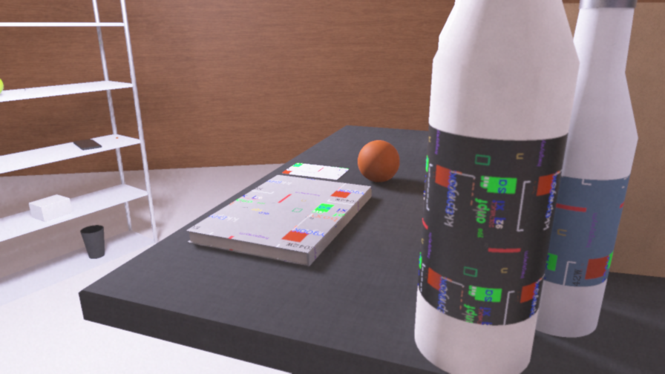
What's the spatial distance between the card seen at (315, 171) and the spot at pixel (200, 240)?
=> 26.0 centimetres
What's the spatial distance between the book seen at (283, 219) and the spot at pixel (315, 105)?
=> 249.9 centimetres
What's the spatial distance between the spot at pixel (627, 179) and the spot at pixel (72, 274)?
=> 179.1 centimetres
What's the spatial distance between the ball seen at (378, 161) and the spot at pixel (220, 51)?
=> 236.3 centimetres
